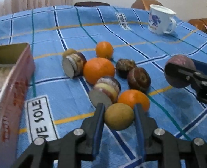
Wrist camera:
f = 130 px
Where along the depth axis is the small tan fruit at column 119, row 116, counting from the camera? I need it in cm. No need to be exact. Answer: 11 cm
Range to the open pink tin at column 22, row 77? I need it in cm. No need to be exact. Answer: 16 cm
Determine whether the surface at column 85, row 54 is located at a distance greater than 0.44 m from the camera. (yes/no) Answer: No
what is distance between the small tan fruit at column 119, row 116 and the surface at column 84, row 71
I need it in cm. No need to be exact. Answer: 10 cm
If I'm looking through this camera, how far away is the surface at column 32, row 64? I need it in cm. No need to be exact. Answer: 20 cm
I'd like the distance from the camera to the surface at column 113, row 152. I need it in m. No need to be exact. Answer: 0.12 m
